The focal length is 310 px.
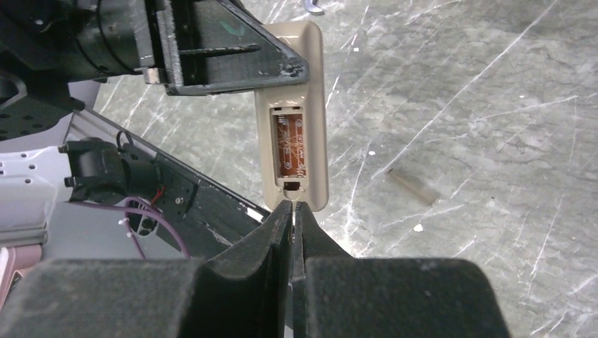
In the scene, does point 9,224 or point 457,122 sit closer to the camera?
point 457,122

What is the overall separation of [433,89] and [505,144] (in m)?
0.101

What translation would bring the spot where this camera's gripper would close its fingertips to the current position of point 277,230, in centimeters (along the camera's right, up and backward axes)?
(-0.3, -0.3, 4.6)

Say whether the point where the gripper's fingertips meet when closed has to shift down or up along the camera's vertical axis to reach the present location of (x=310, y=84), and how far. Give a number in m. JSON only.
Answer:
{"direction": "up", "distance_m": 0.073}

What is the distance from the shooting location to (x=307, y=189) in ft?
0.704

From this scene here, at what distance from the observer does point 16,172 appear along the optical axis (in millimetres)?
360

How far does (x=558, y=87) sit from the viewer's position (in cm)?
31.5

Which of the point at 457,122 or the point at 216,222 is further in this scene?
the point at 216,222

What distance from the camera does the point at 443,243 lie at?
1.142 ft

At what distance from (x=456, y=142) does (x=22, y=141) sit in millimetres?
781

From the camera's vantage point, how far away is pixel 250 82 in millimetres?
195

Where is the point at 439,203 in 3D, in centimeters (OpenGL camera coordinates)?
(15.6, -4.2, -35.3)

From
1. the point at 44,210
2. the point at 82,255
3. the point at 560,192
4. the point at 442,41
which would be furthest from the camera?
the point at 44,210

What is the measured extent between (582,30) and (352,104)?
0.247m

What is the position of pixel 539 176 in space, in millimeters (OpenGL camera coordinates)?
(245, -9, -316)

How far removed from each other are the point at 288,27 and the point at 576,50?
314 millimetres

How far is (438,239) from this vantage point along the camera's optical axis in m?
0.350

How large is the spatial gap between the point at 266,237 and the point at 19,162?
430mm

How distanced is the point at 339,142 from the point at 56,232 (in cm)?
65.5

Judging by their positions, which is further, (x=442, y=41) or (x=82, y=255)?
(x=82, y=255)

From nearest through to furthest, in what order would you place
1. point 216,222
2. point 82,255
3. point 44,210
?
1. point 216,222
2. point 82,255
3. point 44,210

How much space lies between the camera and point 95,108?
64.1 centimetres

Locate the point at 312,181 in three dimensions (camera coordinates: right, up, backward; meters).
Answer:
(0.005, -0.010, -0.213)

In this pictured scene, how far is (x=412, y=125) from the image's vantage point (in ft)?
1.223

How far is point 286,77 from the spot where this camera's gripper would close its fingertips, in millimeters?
87

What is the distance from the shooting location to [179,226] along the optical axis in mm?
508

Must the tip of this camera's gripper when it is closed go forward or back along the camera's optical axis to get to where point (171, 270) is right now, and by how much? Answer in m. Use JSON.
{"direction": "back", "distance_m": 0.116}
